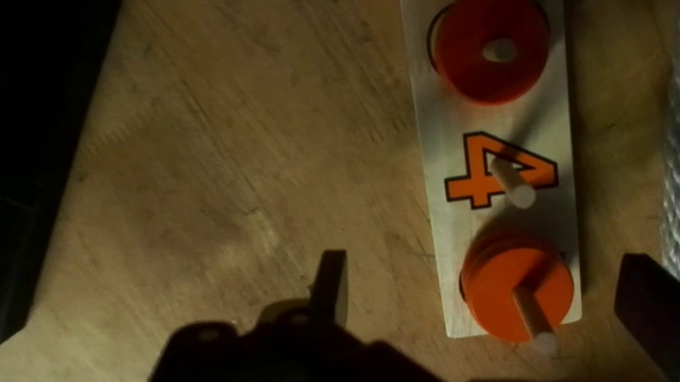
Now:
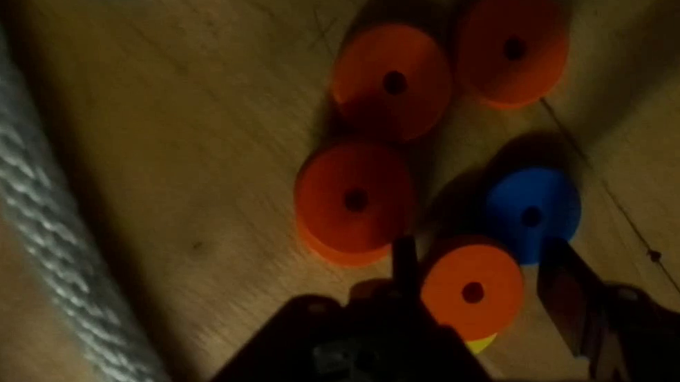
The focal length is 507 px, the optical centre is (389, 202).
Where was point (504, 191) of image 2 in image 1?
out of view
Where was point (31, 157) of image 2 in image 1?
out of view
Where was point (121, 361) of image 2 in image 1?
out of view
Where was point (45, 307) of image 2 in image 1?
[634, 168]
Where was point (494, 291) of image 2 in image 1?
out of view
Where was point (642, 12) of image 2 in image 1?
out of view
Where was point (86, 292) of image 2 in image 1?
out of view
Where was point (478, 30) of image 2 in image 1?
out of view
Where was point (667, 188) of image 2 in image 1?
out of view
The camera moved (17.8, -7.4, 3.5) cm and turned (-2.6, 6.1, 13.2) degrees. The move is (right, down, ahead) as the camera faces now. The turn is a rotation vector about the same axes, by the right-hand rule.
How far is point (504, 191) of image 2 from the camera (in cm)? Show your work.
Match in image 1: out of view, so can't triangulate
Depth by eye ≈ 16.8 cm
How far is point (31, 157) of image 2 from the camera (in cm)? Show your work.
Match in image 1: out of view, so can't triangulate
Depth by eye ≈ 14.1 cm
